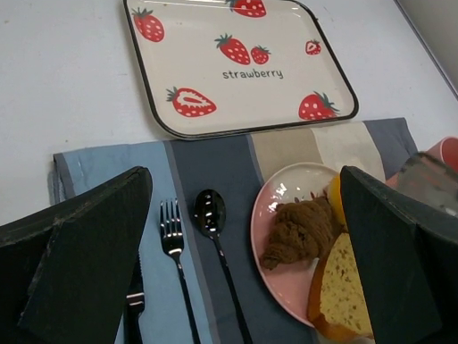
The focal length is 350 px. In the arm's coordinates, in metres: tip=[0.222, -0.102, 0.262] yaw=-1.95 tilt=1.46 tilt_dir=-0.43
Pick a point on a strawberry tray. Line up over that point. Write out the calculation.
Strawberry tray: at (233, 62)
Where the gripper would land: (149, 275)
Gap right in the picture ≈ 0.076 m
Gap up in the picture ≈ 0.314 m
Picture right, in the arm's axes = (cos(yaw), sin(yaw)) = (cos(-1.95), sin(-1.95)) = (-0.370, -0.929)
Picture up, in the arm's axes = (-sin(yaw), cos(yaw)) = (0.929, -0.370)
Move = gap right × picture right + gap up × picture up = 0.076 × (-0.370, -0.929) + 0.314 × (0.929, -0.370) = (0.264, -0.187) m
Goal = tip + move = (0.222, -0.102) + (0.264, -0.187) = (0.486, -0.289) m
Distance to move = √(0.264² + (-0.187)²) = 0.324 m
Lined up already (within 0.02 m)? 0.324 ≥ 0.02, so no
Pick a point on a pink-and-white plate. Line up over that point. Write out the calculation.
Pink-and-white plate: at (288, 281)
Where the gripper would land: (149, 275)
Gap right in the picture ≈ 0.156 m
Gap up in the picture ≈ 0.003 m
Picture right, in the arm's axes = (cos(yaw), sin(yaw)) = (cos(-1.95), sin(-1.95)) = (-0.370, -0.929)
Picture up, in the arm's axes = (-sin(yaw), cos(yaw)) = (0.929, -0.370)
Move = gap right × picture right + gap up × picture up = 0.156 × (-0.370, -0.929) + 0.003 × (0.929, -0.370) = (-0.055, -0.146) m
Goal = tip + move = (0.222, -0.102) + (-0.055, -0.146) = (0.167, -0.248) m
Distance to move = √((-0.055)² + (-0.146)²) = 0.156 m
Lined up already (within 0.02 m)? 0.156 ≥ 0.02, so no
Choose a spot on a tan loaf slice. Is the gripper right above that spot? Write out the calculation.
Tan loaf slice: at (338, 314)
Where the gripper would land: (149, 275)
Gap right in the picture ≈ 0.201 m
Gap up in the picture ≈ -0.032 m
Picture right, in the arm's axes = (cos(yaw), sin(yaw)) = (cos(-1.95), sin(-1.95)) = (-0.370, -0.929)
Picture up, in the arm's axes = (-sin(yaw), cos(yaw)) = (0.929, -0.370)
Move = gap right × picture right + gap up × picture up = 0.201 × (-0.370, -0.929) + (-0.032) × (0.929, -0.370) = (-0.104, -0.175) m
Goal = tip + move = (0.222, -0.102) + (-0.104, -0.175) = (0.118, -0.277) m
Distance to move = √((-0.104)² + (-0.175)²) = 0.204 m
Lined up (within 0.02 m)? 0.204 ≥ 0.02, so no
